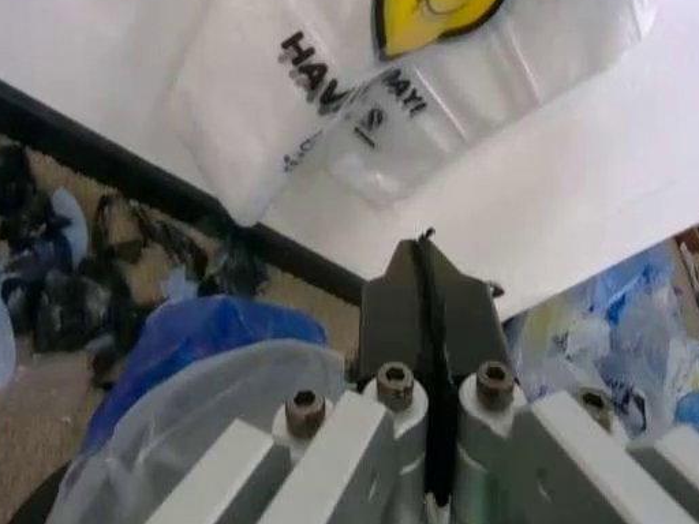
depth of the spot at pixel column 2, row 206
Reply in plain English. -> From the viewpoint of this photo, the spot at pixel column 2, row 206 is 0.402 meters away.
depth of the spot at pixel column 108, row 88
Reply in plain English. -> From the viewpoint of this photo, the spot at pixel column 108, row 88 is 0.407 meters away.
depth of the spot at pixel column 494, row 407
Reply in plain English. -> From the viewpoint of this photo, the spot at pixel column 494, row 407 is 0.086 meters away.
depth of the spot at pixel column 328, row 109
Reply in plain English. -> From the viewpoint of this photo, the spot at pixel column 328, row 109 is 0.279 meters away.
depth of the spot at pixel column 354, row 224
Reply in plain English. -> From the viewpoint of this photo, the spot at pixel column 354, row 224 is 0.562 meters away.
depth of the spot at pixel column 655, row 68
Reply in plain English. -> From the viewpoint of this photo, the spot at pixel column 655, row 68 is 0.393 meters away.
